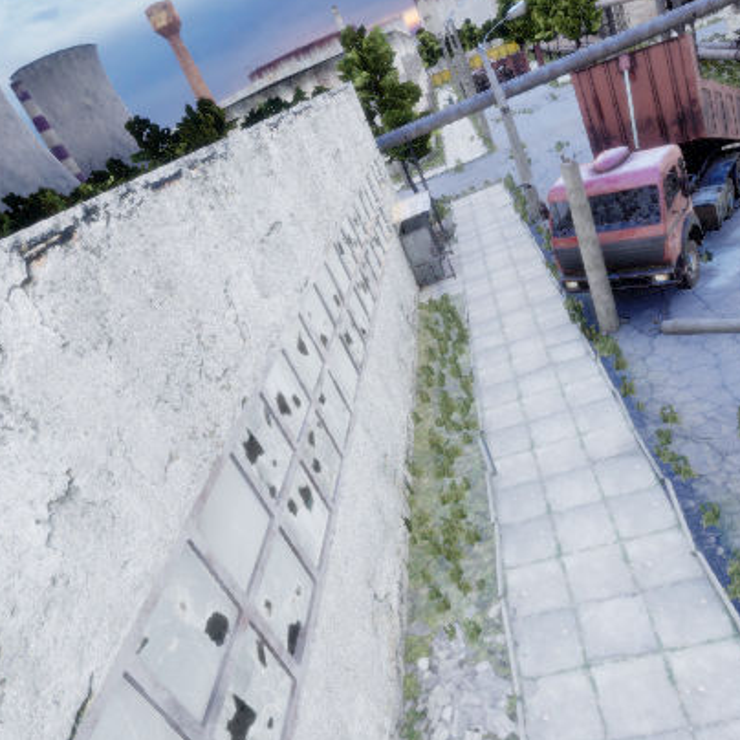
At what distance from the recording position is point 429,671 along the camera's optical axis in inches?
360

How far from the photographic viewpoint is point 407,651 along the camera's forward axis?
31.6 feet

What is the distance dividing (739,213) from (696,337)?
7.13 m

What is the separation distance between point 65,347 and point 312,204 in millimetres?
8771

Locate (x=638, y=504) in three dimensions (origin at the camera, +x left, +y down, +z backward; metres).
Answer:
(-4.70, 2.33, -10.05)

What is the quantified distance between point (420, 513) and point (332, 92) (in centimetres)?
1424

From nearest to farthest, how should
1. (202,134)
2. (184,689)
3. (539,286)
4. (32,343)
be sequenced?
1. (32,343)
2. (184,689)
3. (539,286)
4. (202,134)

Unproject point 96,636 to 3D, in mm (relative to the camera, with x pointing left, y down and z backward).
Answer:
(1912, 1866, -4289)

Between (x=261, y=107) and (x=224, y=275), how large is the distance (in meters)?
27.2

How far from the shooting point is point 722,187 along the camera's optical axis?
1599 centimetres

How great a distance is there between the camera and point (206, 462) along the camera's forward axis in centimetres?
616

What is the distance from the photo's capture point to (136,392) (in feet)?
18.0

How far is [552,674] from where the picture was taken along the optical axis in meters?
8.27

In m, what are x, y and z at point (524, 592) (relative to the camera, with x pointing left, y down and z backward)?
(-2.56, 3.63, -9.59)

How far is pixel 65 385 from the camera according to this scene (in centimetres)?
473

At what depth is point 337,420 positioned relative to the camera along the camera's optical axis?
1690 cm

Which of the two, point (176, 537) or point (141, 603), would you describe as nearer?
point (141, 603)

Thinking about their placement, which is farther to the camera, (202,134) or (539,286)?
(202,134)

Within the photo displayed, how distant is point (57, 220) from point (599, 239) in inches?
492

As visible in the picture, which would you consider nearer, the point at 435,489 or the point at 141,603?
the point at 141,603

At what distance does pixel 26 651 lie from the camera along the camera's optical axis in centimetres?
379

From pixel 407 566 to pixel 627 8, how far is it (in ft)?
209

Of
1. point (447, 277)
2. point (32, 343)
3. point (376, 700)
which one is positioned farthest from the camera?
point (447, 277)
